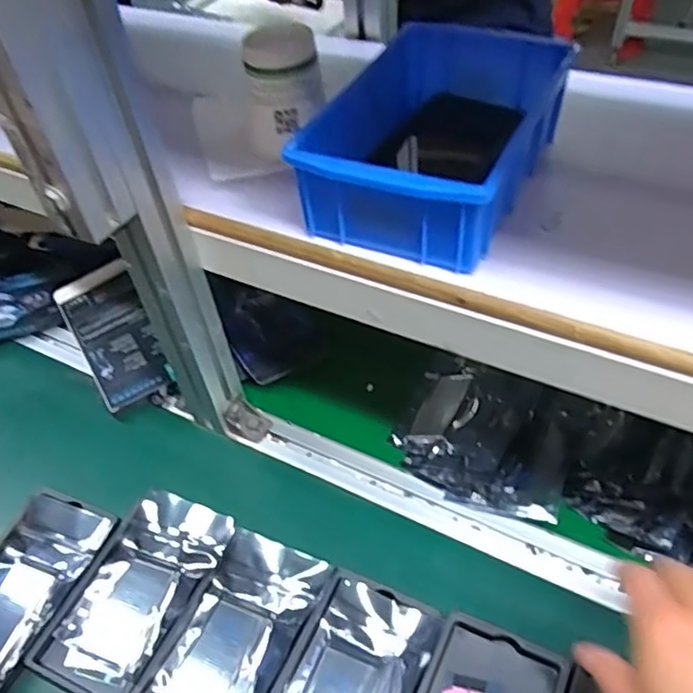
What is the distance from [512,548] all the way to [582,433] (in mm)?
121

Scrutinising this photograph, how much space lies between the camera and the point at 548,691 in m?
0.418

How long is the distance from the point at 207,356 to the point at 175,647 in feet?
0.787

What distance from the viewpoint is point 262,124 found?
1.709 ft

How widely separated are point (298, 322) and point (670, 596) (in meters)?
0.428

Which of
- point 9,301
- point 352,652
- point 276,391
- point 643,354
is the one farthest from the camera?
point 9,301

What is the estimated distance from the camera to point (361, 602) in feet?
1.524

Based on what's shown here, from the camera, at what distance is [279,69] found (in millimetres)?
479

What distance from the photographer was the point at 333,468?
0.579 metres

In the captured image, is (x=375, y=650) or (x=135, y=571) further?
(x=135, y=571)

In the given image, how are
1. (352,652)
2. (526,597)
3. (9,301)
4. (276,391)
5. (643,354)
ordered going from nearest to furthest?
(643,354), (352,652), (526,597), (276,391), (9,301)

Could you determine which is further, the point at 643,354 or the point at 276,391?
the point at 276,391

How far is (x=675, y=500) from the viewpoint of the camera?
0.480m

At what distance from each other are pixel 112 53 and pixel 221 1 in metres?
1.071

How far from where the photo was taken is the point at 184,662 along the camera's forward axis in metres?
0.452

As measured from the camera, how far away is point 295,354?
658 mm

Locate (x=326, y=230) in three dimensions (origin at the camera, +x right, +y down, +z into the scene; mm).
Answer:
(-13, -74, 422)

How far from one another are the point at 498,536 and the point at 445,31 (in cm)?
39.4

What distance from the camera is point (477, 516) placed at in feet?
1.754

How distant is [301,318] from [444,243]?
0.291m

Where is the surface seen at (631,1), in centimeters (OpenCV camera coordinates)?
(101.0, -121.1, 240.9)

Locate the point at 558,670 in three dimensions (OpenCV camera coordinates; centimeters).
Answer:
(15.1, 23.0, 42.4)
